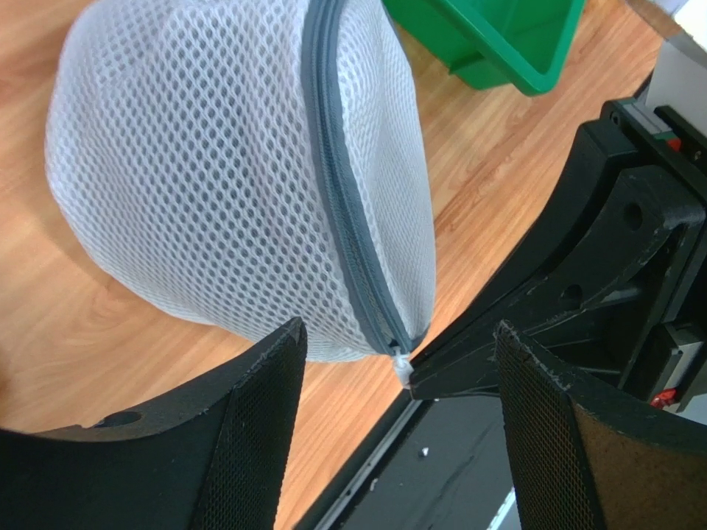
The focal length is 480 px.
Q: Determine whether the spot at pixel 368,225 is positioned at a distance of less than 6.3 cm from the camera.
A: No
Q: Depth estimate for the laundry bag @ 223,165, please. Report lengths in cm.
A: Approximately 15.8 cm
Q: Estimate how far from the lens the spot at pixel 493,232 is. Report lengths in cm.
A: Approximately 35.9 cm
